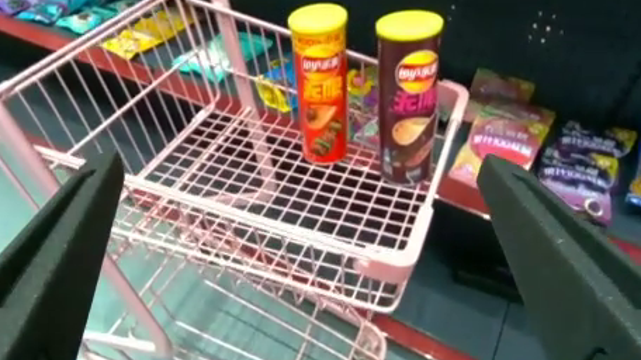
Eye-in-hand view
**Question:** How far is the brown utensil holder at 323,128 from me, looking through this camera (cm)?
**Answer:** I don't see the brown utensil holder anywhere in the frame.

